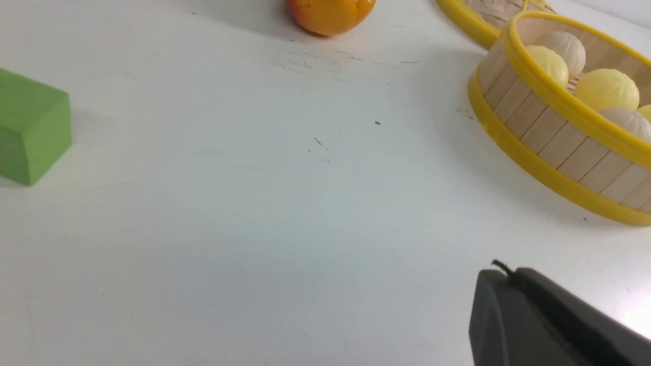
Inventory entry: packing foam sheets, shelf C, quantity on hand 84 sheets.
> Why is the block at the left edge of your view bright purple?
The block at the left edge is green, not purple.
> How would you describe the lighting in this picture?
Bright and fairly even
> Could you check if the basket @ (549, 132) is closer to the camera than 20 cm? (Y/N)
N
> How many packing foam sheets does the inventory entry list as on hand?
The entry lists 84 sheets on hand.
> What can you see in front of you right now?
I see a pale, scuffed tabletop with part of a green block at the left, a shiny orange object at the top, a round yellow-rimmed container holding pale yellow and whitish rounded items at the upper right, and a dark gripper finger at the lower right.
